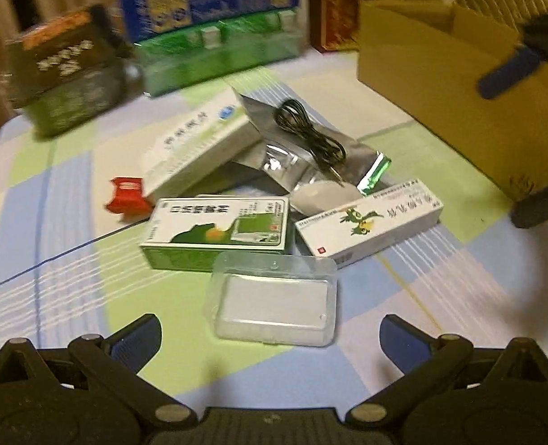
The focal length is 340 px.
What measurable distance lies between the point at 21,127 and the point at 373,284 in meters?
0.641

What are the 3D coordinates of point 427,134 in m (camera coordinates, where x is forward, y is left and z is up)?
(0.379, -0.193, 0.112)

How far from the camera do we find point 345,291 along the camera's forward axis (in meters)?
0.243

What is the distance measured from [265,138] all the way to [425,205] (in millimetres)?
152

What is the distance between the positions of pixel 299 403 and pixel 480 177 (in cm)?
30.3

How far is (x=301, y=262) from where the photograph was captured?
0.784ft

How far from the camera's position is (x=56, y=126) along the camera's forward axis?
0.424 metres

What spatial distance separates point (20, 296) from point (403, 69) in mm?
506

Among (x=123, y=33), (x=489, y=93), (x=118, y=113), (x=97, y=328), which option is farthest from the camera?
(x=118, y=113)

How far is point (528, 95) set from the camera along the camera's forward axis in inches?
8.86

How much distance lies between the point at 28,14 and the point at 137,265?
4.544ft

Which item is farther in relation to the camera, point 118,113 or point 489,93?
point 118,113

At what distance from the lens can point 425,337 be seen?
0.327ft

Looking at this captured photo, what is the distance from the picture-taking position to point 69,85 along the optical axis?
386 mm

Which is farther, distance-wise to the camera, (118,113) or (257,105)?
(118,113)

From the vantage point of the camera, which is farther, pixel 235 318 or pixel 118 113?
pixel 118 113

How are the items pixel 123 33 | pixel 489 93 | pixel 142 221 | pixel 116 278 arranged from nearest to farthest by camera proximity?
pixel 489 93, pixel 116 278, pixel 142 221, pixel 123 33

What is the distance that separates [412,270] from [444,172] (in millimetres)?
143

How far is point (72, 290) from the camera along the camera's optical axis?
25.5 cm

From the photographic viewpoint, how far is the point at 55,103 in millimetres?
392

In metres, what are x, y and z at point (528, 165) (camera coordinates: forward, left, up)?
(0.258, -0.252, 0.059)

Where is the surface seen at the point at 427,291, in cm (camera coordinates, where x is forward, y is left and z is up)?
(23.6, -11.9, -5.3)

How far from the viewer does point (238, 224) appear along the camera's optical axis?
0.256 metres
